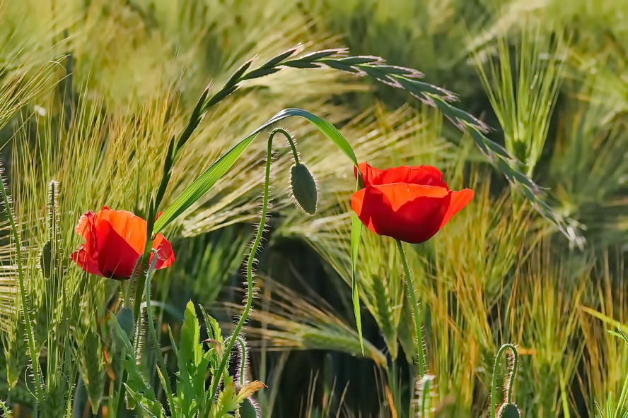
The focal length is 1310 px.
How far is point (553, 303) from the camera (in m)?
0.79
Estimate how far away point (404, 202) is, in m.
0.62
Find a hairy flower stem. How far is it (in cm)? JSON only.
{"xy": [252, 258], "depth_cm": 55.9}
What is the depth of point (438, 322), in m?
0.78
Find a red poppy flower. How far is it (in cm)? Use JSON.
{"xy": [406, 202], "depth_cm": 62.4}
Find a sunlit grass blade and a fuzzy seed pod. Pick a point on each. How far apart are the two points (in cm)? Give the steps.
Sunlit grass blade: at (235, 154), depth: about 54.2 cm
Fuzzy seed pod: at (304, 188), depth: about 57.8 cm
Gap in the image plane: about 3.1 cm
Depth gap = 57.8 - 54.2 = 3.6 cm
Total distance = sqrt(gap in the image plane^2 + depth gap^2) = sqrt(3.1^2 + 3.6^2) = 4.8 cm
